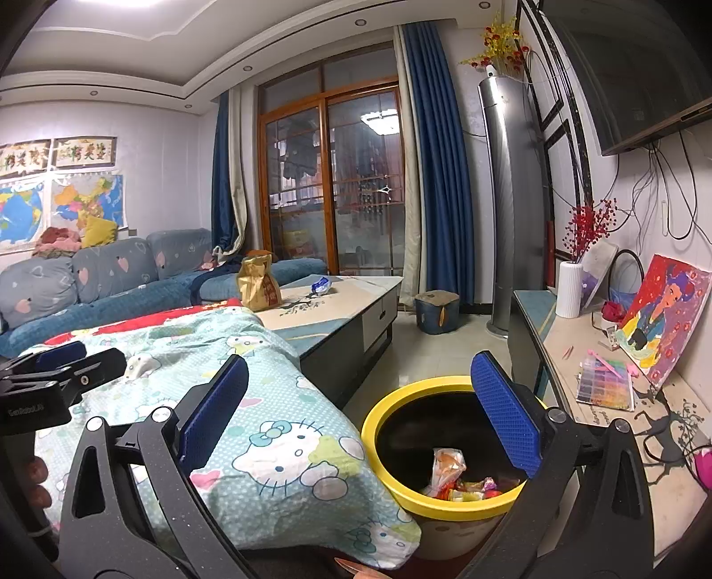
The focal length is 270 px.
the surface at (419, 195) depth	200.8 centimeters
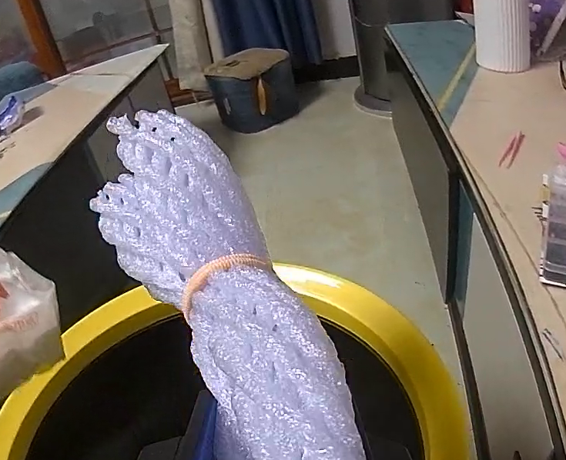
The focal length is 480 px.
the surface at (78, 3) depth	207.4 centimeters
